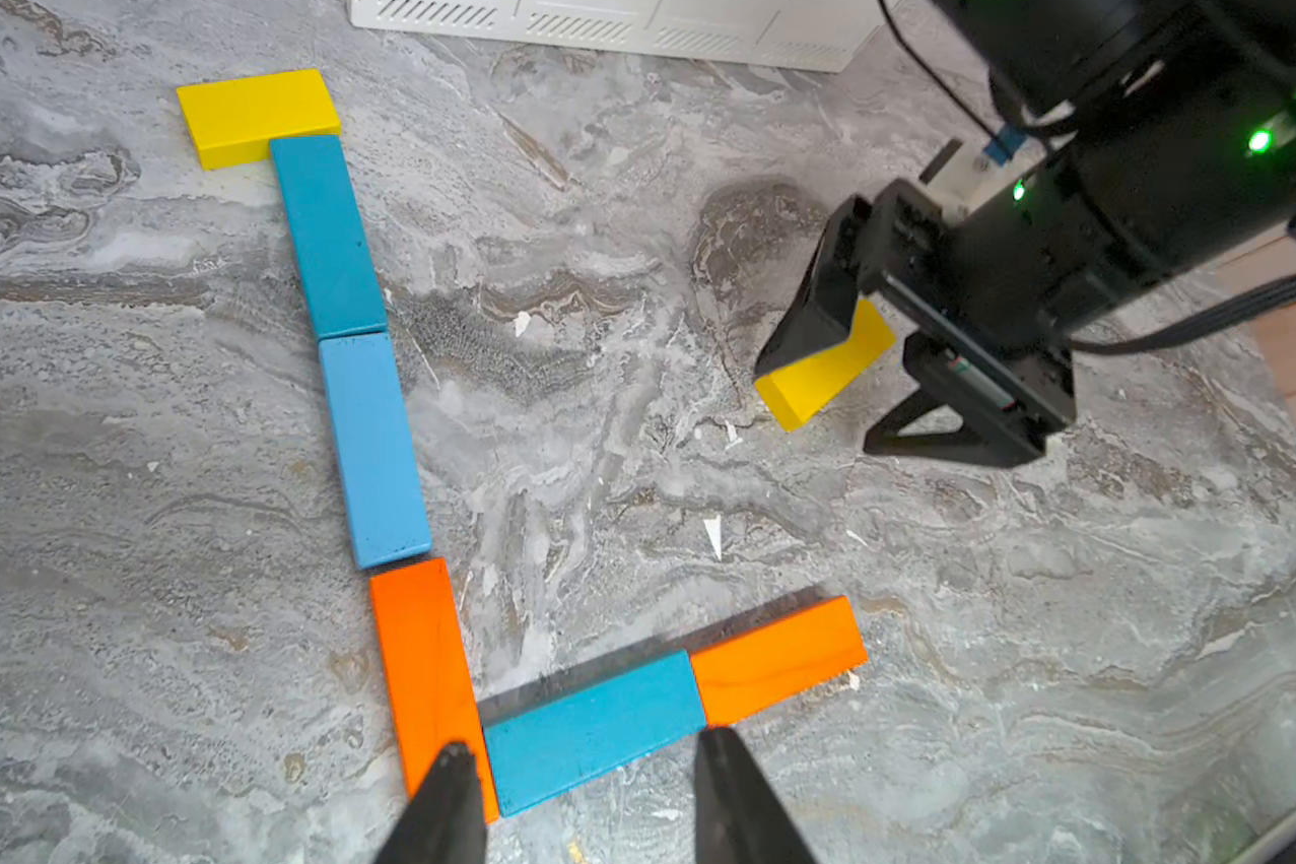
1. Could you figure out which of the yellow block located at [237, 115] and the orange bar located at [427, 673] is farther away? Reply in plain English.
The yellow block, it's more distant.
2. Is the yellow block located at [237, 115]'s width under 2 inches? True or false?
true
